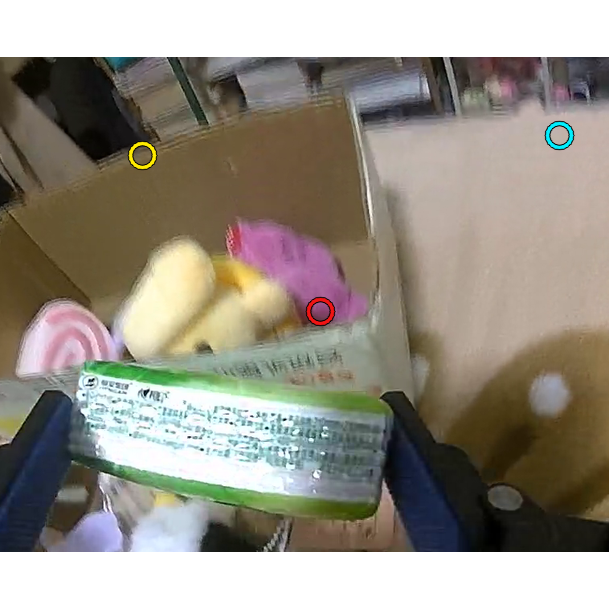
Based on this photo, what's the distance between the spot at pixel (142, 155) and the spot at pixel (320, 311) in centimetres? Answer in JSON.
{"value_cm": 13.6}
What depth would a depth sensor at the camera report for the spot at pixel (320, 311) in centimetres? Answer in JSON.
{"value_cm": 25.1}
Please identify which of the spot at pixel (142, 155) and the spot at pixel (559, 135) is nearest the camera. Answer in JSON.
{"value": "spot at pixel (142, 155)"}
